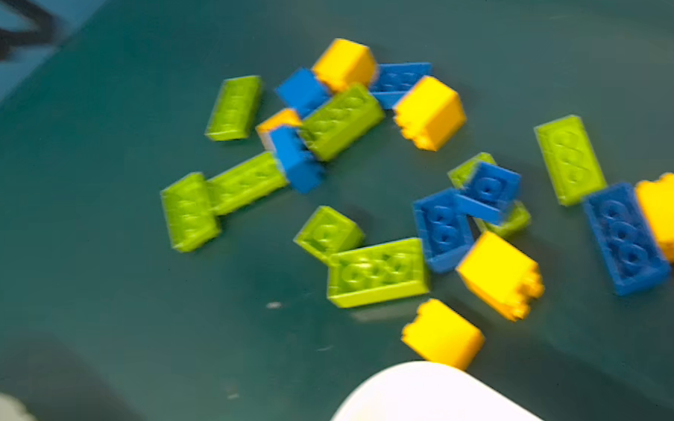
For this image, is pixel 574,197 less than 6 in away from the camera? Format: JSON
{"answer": false}
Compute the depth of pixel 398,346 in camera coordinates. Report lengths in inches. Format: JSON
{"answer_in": 14}
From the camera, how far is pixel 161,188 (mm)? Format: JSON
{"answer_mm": 532}
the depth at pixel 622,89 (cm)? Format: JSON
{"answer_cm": 36}
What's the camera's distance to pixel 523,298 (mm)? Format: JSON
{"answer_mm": 304}
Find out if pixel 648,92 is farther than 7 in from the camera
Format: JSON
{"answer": true}
